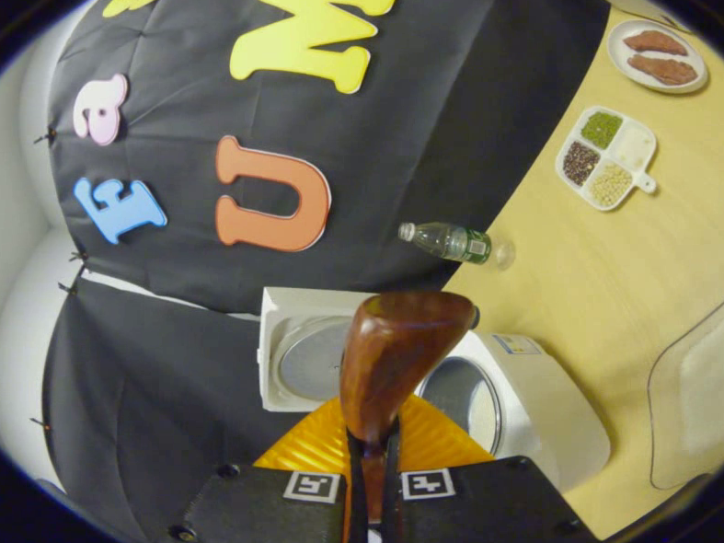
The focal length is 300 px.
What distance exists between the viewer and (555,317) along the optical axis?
1.215 ft

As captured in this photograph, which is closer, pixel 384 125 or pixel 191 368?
pixel 384 125

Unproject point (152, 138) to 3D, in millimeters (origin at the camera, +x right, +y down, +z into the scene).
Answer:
(-520, -373, 520)

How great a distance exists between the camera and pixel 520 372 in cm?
26.3

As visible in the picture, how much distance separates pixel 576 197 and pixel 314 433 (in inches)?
18.97

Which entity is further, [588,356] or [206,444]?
[206,444]

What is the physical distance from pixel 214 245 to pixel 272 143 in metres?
0.325

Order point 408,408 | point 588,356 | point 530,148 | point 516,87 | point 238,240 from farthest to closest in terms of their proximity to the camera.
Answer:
point 238,240 > point 530,148 > point 516,87 > point 588,356 > point 408,408

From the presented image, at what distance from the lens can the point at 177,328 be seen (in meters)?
0.723

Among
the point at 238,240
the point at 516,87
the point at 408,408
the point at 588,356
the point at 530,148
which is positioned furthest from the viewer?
the point at 238,240

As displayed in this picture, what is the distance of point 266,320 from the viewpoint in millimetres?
303

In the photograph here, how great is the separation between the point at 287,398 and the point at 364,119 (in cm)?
57.7

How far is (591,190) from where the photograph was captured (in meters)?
0.313

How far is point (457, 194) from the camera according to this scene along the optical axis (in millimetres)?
598

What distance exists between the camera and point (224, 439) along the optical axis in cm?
81.0

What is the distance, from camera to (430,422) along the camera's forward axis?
4.04 inches

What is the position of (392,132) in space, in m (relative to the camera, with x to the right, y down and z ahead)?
(0.059, -0.313, 0.529)

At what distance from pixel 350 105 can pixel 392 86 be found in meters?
0.094

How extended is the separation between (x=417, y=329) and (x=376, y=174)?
577mm

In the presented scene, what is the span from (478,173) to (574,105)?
27.6 centimetres

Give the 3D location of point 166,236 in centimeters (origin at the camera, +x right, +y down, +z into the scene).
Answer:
(-50.9, -10.5, 64.6)

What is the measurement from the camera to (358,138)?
54.4cm

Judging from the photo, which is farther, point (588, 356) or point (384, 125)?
point (384, 125)
